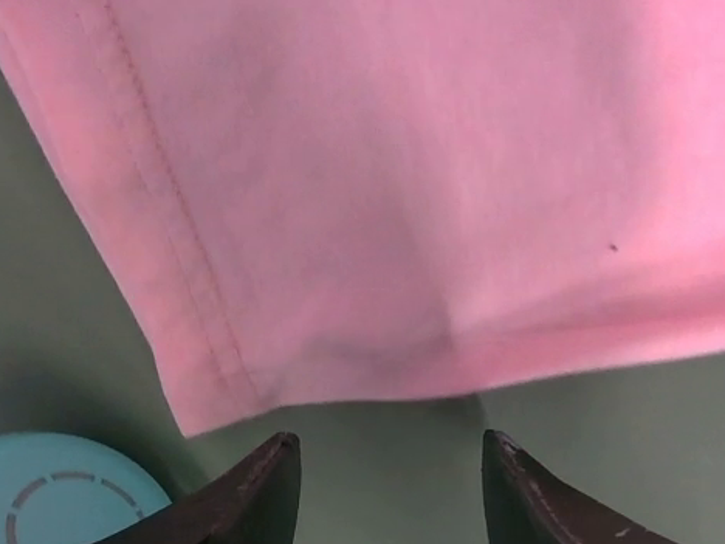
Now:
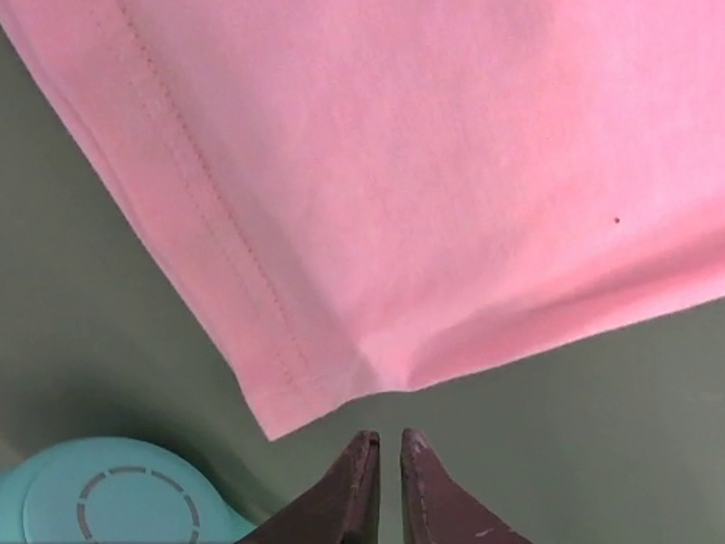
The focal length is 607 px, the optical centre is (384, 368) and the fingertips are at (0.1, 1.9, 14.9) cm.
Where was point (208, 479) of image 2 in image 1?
[167, 494]
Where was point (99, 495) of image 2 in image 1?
[36, 504]
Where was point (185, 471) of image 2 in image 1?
[141, 483]
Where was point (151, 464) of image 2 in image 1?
[102, 471]
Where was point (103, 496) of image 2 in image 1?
[39, 507]
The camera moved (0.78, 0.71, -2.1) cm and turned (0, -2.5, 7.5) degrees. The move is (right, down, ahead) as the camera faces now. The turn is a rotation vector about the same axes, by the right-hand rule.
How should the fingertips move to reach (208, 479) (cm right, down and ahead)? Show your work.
Same point in image 1: (167, 494)
Lens distortion: small
Without the rotation = (167, 494) rotated by (0, 2.5, -7.5) degrees = (214, 517)
Disparity in y = 517 - 479 = 38 px
Pixels from centre = 517 - 368 = 149 px
Depth = (focal length * move down - pixels from centre * move ahead) / disparity = (607 * 0.71 - 149 * (-2.1)) / 38 = (430.97 - (-312.9)) / 38 = 743.87 / 38 = 19.6 cm
Right of the camera = (x - centre x) * depth / focal length = (208 - 384) * 19.6 / 607 = -5.7 cm
Down from the camera = (y - centre y) * depth / focal length = (479 - 368) * 19.6 / 607 = 3.6 cm
Offset = (right, down, depth) - fingertips = (-5.7, 3.6, 19.6) - (0.1, 1.9, 14.9) = (-5.8, 1.7, 4.7) cm
Between the fingers? no
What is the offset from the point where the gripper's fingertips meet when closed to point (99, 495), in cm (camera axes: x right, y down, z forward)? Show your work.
Same point in image 1: (36, 504)
Lens distortion: small
Without the rotation = (36, 504) rotated by (0, 2.5, -7.5) degrees = (90, 542)
Disparity in y = 542 - 495 = 47 px
Pixels from centre = 542 - 368 = 174 px
Depth = (focal length * move down - pixels from centre * move ahead) / disparity = (607 * 0.71 - 174 * (-2.1)) / 47 = (430.97 - (-365.4)) / 47 = 796.37 / 47 = 16.9 cm
Right of the camera = (x - centre x) * depth / focal length = (99 - 384) * 16.9 / 607 = -7.9 cm
Down from the camera = (y - centre y) * depth / focal length = (495 - 368) * 16.9 / 607 = 3.5 cm
Offset = (right, down, depth) - fingertips = (-7.9, 3.5, 16.9) - (0.1, 1.9, 14.9) = (-8.0, 1.6, 2.0) cm
Between the fingers? no
